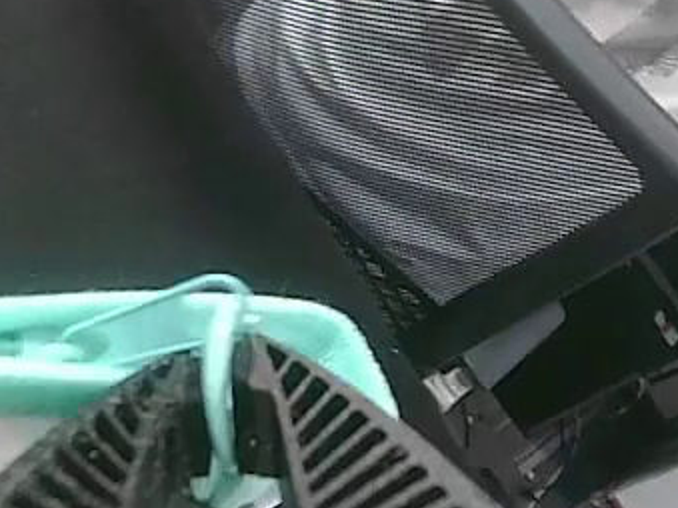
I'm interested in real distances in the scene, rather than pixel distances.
The distance of the spot at pixel (453, 89) from the spot at pixel (77, 441) is about 49.6 cm.
The vector from the spot at pixel (239, 399) to the spot at pixel (369, 419) has a length of 2.5 cm.
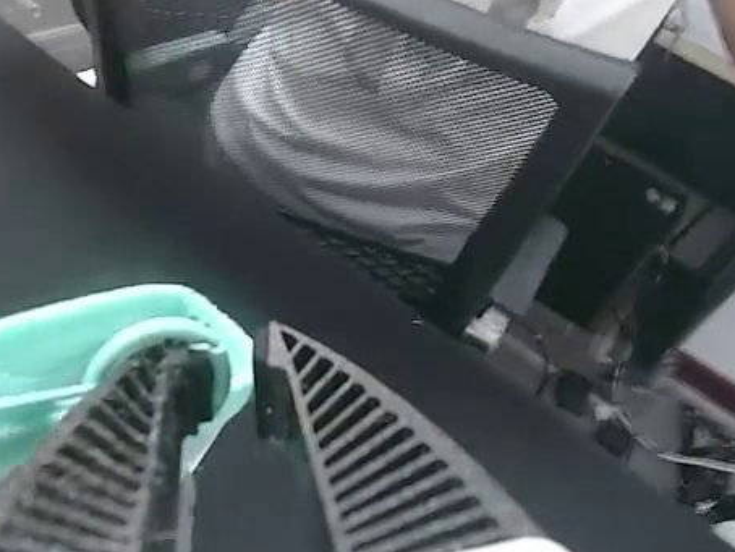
The distance of the spot at pixel (685, 75) from the spot at pixel (177, 384) is about 118.2 cm.
The vector from the spot at pixel (198, 272) to the spot at pixel (672, 517) has a length of 29.0 cm.
